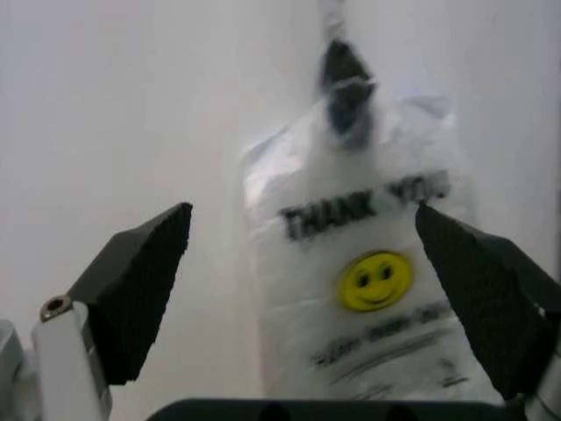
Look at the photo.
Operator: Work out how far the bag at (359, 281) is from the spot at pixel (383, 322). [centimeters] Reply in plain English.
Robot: A string stretched from the bag at (359, 281) to the spot at pixel (383, 322) would measure 5.7 centimetres.
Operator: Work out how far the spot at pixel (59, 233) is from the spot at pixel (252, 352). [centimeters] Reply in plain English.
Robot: A string stretched from the spot at pixel (59, 233) to the spot at pixel (252, 352) would measure 26.7 centimetres.
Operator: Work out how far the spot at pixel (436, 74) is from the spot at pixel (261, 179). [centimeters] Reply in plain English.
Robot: A string stretched from the spot at pixel (436, 74) to the spot at pixel (261, 179) would measure 32.8 centimetres.
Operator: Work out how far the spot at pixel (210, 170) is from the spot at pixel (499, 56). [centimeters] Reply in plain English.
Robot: A string stretched from the spot at pixel (210, 170) to the spot at pixel (499, 56) would measure 52.7 centimetres.
